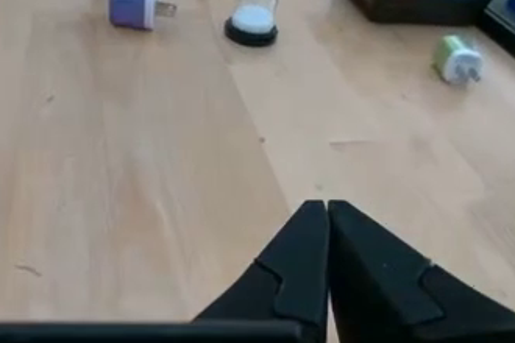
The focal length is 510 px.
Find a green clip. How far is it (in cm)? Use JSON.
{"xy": [458, 60], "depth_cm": 42.1}
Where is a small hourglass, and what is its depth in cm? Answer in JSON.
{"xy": [252, 7], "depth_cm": 41.5}
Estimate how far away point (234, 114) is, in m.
0.341
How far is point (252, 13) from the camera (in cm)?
41.7
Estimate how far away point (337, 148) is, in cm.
33.3
